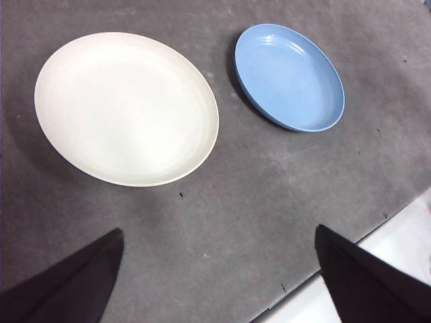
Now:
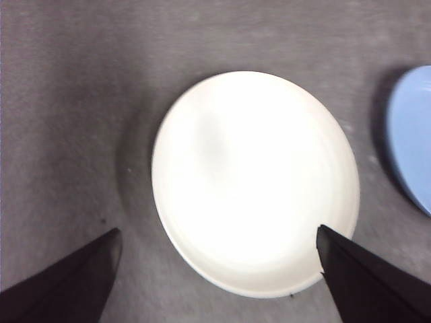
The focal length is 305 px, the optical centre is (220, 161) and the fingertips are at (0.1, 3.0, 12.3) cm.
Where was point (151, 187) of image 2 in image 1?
[41, 127]
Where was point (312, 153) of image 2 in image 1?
[181, 92]
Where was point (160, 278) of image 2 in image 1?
[59, 194]
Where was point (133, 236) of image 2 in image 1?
[29, 164]
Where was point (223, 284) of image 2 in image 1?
[117, 182]
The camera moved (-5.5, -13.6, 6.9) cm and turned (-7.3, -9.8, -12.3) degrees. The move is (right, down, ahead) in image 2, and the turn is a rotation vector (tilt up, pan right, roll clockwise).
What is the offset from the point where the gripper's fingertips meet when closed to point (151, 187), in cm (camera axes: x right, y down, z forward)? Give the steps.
Same point in image 1: (41, 127)
Lens distortion: small
Corrected for the turn = (41, 127) rotated by (7.3, 9.8, 12.3) degrees = (115, 61)
Shift in y = 61 - 187 = -126 px
Pixels from centre = 61 - 161 = -100 px
Depth = (focal length · move down - pixels from centre · move ahead) / shift = (305 · (-13.6) - (-100) · 6.9) / (-126) = (-4148 - (-690)) / (-126) = -3458 / (-126) = 27.4 cm
Right of the camera = (x - centre x) · depth / focal length = (151 - 220) · 27.4 / 305 = -6.2 cm
Down from the camera = (y - centre y) · depth / focal length = (187 - 161) · 27.4 / 305 = 2.3 cm
From the fingertips = (right, down, depth) - fingertips = (-6.2, 2.3, 27.4) - (0.1, 3.0, 12.3) = (-6.3, -0.7, 15.1) cm
Between the fingers? no
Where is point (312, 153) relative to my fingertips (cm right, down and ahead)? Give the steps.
Same point in image 1: (181, 92)
Lens distortion: small
Corrected for the turn = (181, 92) rotated by (7.3, 9.8, 12.3) degrees = (253, 49)
Shift in y = 49 - 153 = -104 px
Pixels from centre = 49 - 161 = -112 px
Depth = (focal length · move down - pixels from centre · move ahead) / shift = (305 · (-13.6) - (-112) · 6.9) / (-104) = (-4148 - (-772.8)) / (-104) = -3375.2 / (-104) = 32.5 cm
Right of the camera = (x - centre x) · depth / focal length = (312 - 220) · 32.5 / 305 = 9.8 cm
Down from the camera = (y - centre y) · depth / focal length = (153 - 161) · 32.5 / 305 = -0.9 cm
From the fingertips = (right, down, depth) - fingertips = (9.8, -0.9, 32.5) - (0.1, 3.0, 12.3) = (9.7, -3.9, 20.2) cm
Between the fingers? no
